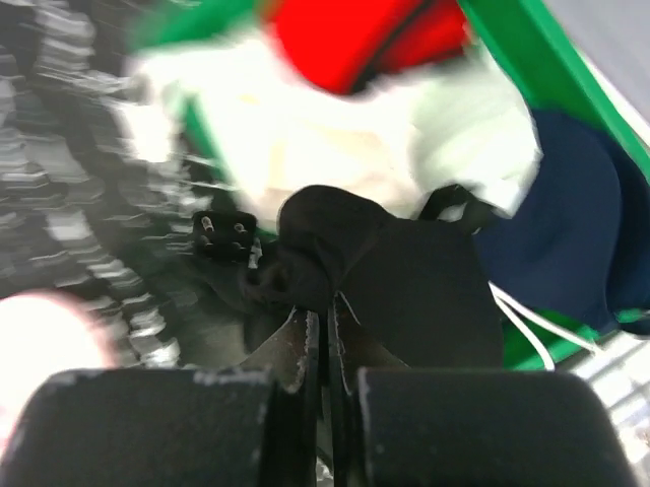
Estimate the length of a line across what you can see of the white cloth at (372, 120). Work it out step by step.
Actual span ≈ 23.1 cm
Edges: (207, 132), (528, 110)
Apparent span = sqrt((528 - 207)^2 + (132 - 110)^2) = 322 px
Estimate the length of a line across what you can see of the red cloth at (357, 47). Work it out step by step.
Actual span ≈ 13.0 cm
Edges: (281, 47), (461, 47)
Apparent span = 461 - 281 = 180 px
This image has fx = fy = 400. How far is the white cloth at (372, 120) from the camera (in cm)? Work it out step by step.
Distance = focal length * actual span / apparent span = 400 * 23.1 / 322 = 28.7 cm
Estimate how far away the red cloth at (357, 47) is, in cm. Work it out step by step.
Distance = focal length * actual span / apparent span = 400 * 13.0 / 180 = 28.9 cm
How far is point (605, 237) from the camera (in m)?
0.251
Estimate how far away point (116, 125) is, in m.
0.388
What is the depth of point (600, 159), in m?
0.261
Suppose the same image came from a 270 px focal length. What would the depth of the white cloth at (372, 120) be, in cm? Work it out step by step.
Distance = focal length * actual span / apparent span = 270 * 23.1 / 322 = 19.4 cm
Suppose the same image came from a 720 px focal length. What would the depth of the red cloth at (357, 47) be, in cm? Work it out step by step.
Distance = focal length * actual span / apparent span = 720 * 13.0 / 180 = 52.0 cm
